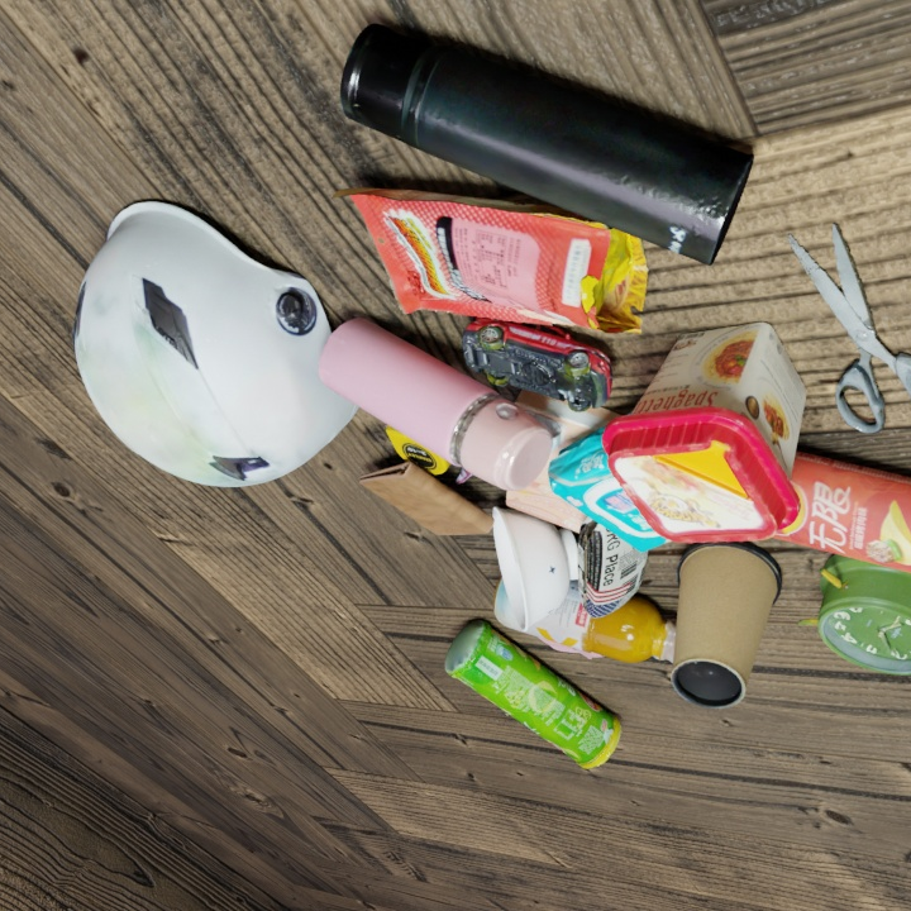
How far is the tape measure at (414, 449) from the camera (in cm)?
104.0
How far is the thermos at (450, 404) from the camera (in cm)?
91.0
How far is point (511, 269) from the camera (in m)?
0.765
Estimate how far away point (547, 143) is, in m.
0.670
